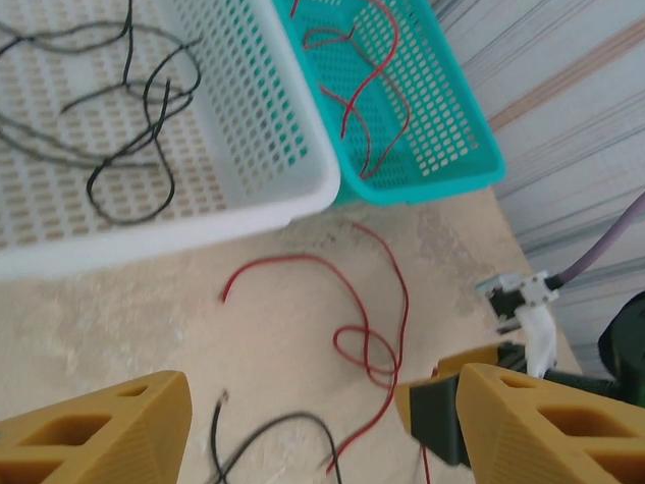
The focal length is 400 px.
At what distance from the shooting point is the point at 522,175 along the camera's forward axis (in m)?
0.678

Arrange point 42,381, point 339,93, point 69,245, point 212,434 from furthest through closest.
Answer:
point 339,93 → point 212,434 → point 42,381 → point 69,245

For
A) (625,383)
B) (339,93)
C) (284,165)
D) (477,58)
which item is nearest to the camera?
(625,383)

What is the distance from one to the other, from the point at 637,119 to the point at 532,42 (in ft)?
0.631

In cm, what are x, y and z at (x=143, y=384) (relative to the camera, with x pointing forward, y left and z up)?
(8.3, 3.8, -3.0)

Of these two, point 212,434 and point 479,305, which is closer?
point 212,434

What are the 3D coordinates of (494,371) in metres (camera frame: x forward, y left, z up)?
(0.087, -0.038, -0.028)

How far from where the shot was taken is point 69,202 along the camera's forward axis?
279 millimetres

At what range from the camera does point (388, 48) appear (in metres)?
0.534

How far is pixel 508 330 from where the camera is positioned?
11.18 inches

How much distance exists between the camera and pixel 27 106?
28.4 cm

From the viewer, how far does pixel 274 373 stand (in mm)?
330

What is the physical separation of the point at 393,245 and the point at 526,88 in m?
0.394

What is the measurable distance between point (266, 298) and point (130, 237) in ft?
0.547

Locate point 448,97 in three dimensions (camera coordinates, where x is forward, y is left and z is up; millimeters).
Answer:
(492, -157, 180)

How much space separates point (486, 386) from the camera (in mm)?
79

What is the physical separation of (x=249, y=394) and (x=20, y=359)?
15.4 centimetres

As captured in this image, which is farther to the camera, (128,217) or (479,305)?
(479,305)

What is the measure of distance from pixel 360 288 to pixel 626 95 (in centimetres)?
48.2

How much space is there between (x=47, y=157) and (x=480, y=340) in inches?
19.21

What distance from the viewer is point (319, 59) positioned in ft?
1.660

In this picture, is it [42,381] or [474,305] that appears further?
[474,305]

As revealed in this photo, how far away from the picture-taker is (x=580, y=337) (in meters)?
0.670
